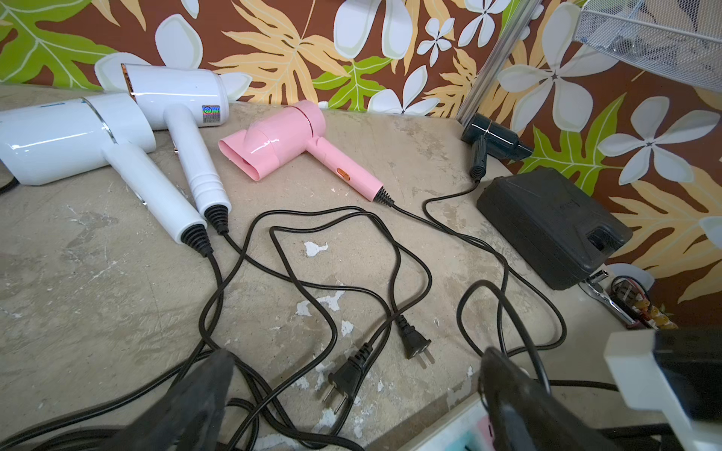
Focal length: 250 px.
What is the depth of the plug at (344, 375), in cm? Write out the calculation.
Actual size ≈ 2.3 cm
Endpoints: (335, 372), (360, 382)
Apparent size = √((360 − 335)² + (382 − 372)²) = 27 px
Distance from the camera = focal length × actual size / apparent size = 250 × 2.3 / 27 = 21.3 cm
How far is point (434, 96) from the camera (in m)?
0.71
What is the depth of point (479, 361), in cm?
28.7
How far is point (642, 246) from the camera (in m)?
0.49
